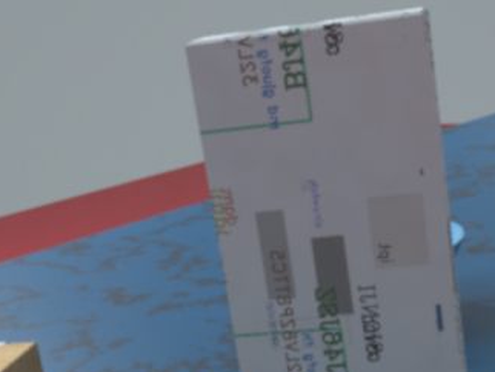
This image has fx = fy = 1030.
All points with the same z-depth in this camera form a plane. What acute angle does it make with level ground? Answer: 80°
